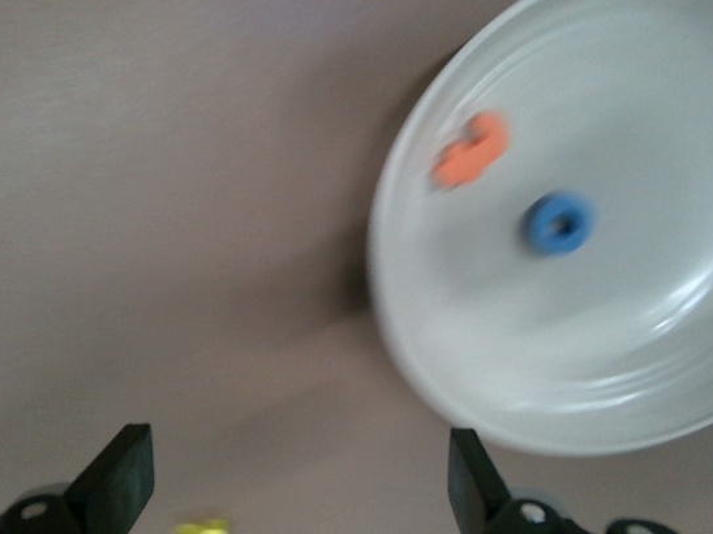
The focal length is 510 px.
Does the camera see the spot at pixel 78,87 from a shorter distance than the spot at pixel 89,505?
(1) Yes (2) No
2
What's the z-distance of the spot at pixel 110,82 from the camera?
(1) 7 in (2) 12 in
1
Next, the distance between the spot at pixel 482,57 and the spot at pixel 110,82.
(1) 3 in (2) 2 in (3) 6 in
3
